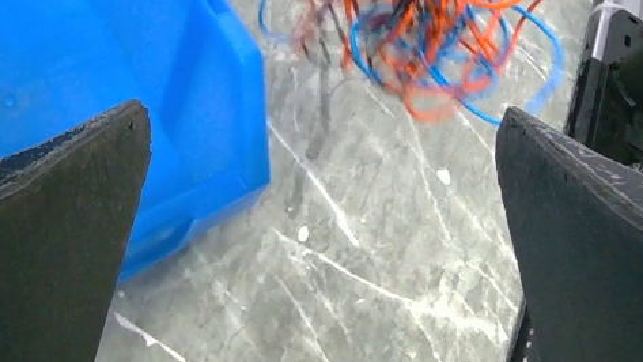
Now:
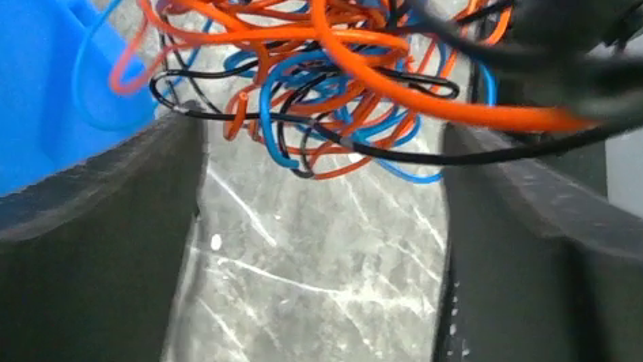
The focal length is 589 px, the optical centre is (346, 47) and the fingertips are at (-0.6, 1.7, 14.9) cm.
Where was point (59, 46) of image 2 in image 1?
[191, 29]
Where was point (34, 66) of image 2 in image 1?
[167, 44]
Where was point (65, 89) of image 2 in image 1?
[192, 66]
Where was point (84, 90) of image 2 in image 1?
[208, 69]
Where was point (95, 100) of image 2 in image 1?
[216, 78]
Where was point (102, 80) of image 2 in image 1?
[224, 62]
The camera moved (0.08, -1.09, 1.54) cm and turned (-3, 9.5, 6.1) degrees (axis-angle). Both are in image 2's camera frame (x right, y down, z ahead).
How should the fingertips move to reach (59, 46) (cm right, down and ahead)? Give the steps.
Match in image 1: (191, 29)
Lens distortion: small
Without the rotation = (191, 29) rotated by (3, -9.5, -6.1) degrees = (78, 19)
Shift in y = 19 - 46 = -27 px
Pixels from centre = 19 - 47 = -28 px
Depth = (focal length * move down - pixels from centre * move ahead) / shift = (589 * (-1.09) - (-28) * 1.54) / (-27) = (-642.01 - (-43.12)) / (-27) = -598.89 / (-27) = 22.2 cm
Right of the camera = (x - centre x) * depth / focal length = (59 - 346) * 22.2 / 589 = -10.8 cm
Down from the camera = (y - centre y) * depth / focal length = (46 - 47) * 22.2 / 589 = 0.0 cm
From the fingertips = (right, down, depth) - fingertips = (-10.8, 0.0, 22.2) - (-0.6, 1.7, 14.9) = (-10.2, -1.7, 7.3) cm
Between the fingers? no
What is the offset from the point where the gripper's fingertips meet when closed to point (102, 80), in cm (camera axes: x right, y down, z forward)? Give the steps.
Match in image 1: (224, 62)
Lens distortion: small
Without the rotation = (224, 62) rotated by (3, -9.5, -6.1) degrees = (119, 50)
Shift in y = 50 - 80 = -30 px
Pixels from centre = 50 - 47 = 3 px
Depth = (focal length * move down - pixels from centre * move ahead) / shift = (589 * (-1.09) - 3 * 1.54) / (-30) = (-642.01 - 4.62) / (-30) = -646.63 / (-30) = 21.6 cm
Right of the camera = (x - centre x) * depth / focal length = (102 - 346) * 21.6 / 589 = -8.9 cm
Down from the camera = (y - centre y) * depth / focal length = (80 - 47) * 21.6 / 589 = 1.2 cm
From the fingertips = (right, down, depth) - fingertips = (-8.9, 1.2, 21.6) - (-0.6, 1.7, 14.9) = (-8.3, -0.5, 6.7) cm
Between the fingers? no
